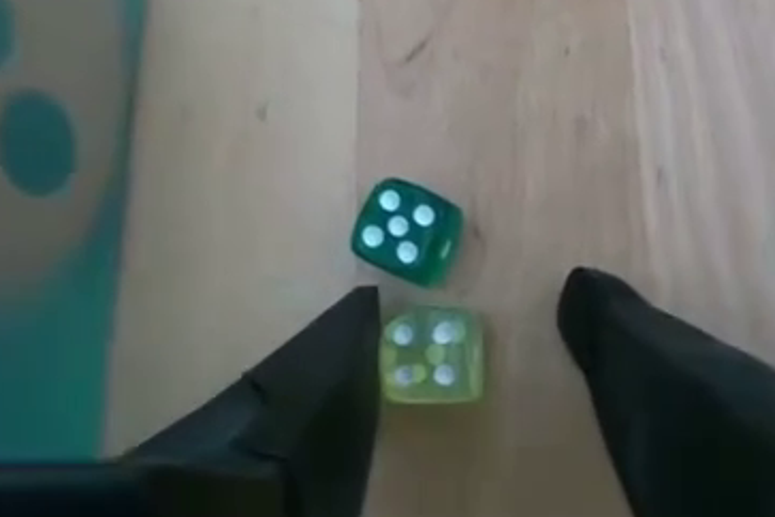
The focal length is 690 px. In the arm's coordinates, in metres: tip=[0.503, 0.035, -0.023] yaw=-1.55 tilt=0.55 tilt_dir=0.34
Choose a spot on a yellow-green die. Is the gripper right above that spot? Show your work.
Yellow-green die: pixel (432, 357)
Where the gripper would land: (486, 309)
Error right in the image ≈ -0.007 m
Error up in the image ≈ -0.007 m
Image right, in the arm's axes = (cos(yaw), sin(yaw)) = (cos(-1.55), sin(-1.55)) = (0.021, -1.000)
Image up, in the arm's axes = (-sin(yaw), cos(yaw)) = (1.000, 0.021)
Move = error right × image right + error up × image up = -0.007 × (0.021, -1.000) + (-0.007) × (1.000, 0.021) = (-0.007, 0.007) m
Goal = tip + move = (0.503, 0.035) + (-0.007, 0.007) = (0.496, 0.042) m
Length of the move = √((-0.007)² + 0.007²) = 0.010 m
Lined up (within 0.02 m)? 0.010 < 0.02, so yes
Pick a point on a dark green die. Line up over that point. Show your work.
Dark green die: pixel (406, 231)
Where the gripper would land: (486, 309)
Error right in the image ≈ -0.012 m
Error up in the image ≈ 0.012 m
Image right, in the arm's axes = (cos(yaw), sin(yaw)) = (cos(-1.55), sin(-1.55)) = (0.021, -1.000)
Image up, in the arm's axes = (-sin(yaw), cos(yaw)) = (1.000, 0.021)
Move = error right × image right + error up × image up = -0.012 × (0.021, -1.000) + 0.012 × (1.000, 0.021) = (0.012, 0.012) m
Goal = tip + move = (0.503, 0.035) + (0.012, 0.012) = (0.515, 0.047) m
Length of the move = √(0.012² + 0.012²) = 0.017 m
Lined up before the move (within 0.02 m)? 0.017 < 0.02, so yes
